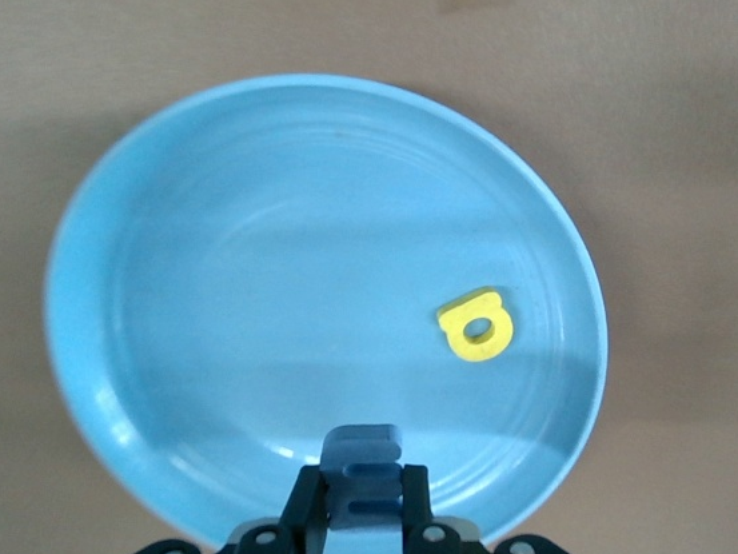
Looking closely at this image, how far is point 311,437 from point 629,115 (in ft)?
0.56

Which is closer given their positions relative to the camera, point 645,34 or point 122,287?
point 645,34

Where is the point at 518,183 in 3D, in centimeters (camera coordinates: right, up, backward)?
(4.6, 2.9, -15.9)

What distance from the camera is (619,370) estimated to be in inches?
7.78

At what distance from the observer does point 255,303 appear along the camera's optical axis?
20.1 centimetres

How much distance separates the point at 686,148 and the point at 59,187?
0.22m

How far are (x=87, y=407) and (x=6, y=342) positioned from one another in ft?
0.18

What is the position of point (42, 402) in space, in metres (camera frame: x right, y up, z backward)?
(-0.145, -0.056, -0.234)

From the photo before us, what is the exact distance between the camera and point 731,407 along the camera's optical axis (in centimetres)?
19.8

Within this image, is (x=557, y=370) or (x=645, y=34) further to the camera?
(x=557, y=370)

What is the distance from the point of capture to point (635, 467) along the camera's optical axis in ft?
0.69

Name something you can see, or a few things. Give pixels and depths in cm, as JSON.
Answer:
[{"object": "blue plate", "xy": [167, 307], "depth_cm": 20.4}]

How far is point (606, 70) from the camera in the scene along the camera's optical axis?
0.16 m

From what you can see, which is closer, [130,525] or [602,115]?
[602,115]

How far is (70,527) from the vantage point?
259 millimetres

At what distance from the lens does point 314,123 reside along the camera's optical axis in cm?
17.1

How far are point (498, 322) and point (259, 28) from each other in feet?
0.42

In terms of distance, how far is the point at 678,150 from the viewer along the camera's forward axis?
169 mm
